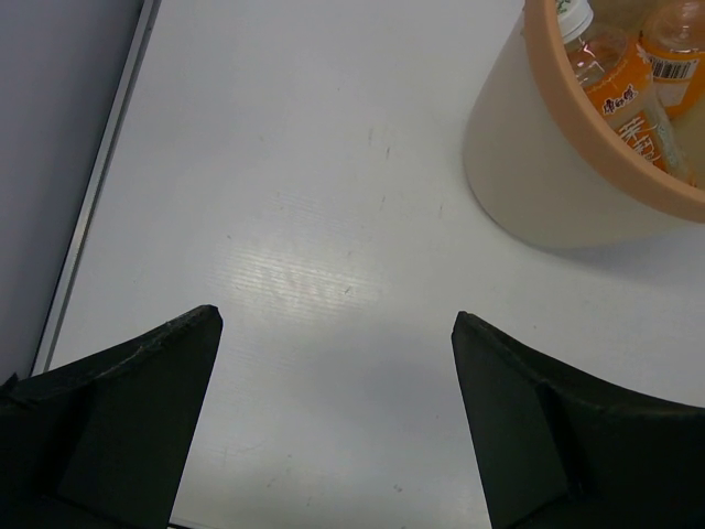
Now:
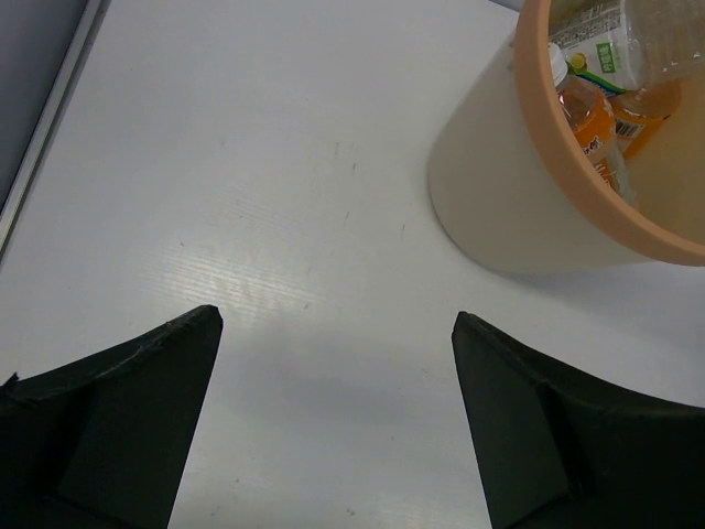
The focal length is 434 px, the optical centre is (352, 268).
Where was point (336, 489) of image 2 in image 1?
[383, 466]
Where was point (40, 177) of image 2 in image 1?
[105, 185]
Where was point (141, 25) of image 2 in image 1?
[183, 37]
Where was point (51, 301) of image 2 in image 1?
[120, 294]
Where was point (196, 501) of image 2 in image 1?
[253, 474]
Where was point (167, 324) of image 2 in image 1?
on the gripper
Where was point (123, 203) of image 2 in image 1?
[176, 202]
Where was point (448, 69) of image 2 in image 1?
[482, 42]
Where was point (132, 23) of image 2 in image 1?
[175, 36]
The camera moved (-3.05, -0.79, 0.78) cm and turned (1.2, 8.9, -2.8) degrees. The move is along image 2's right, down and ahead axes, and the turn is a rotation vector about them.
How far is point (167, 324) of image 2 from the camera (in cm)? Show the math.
Same point in image 1: it moves with the camera, so can't triangulate
Depth by eye ≈ 12.2 cm
